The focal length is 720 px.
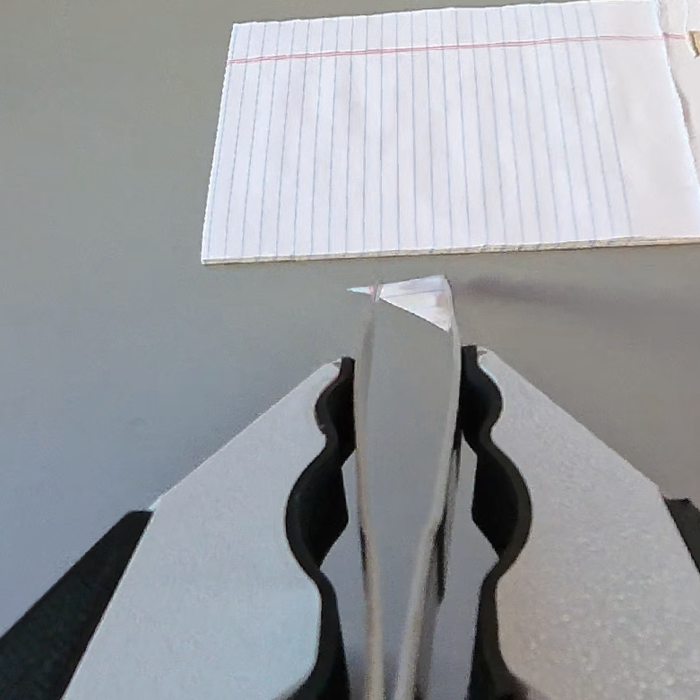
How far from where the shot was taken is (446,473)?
0.11m

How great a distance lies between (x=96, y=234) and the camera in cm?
29.3

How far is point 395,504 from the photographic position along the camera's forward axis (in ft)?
0.36

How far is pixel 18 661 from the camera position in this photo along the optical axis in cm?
7.5

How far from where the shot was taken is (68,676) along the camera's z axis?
7.2 cm

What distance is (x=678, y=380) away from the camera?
0.23m

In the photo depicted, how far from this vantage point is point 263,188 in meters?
0.29
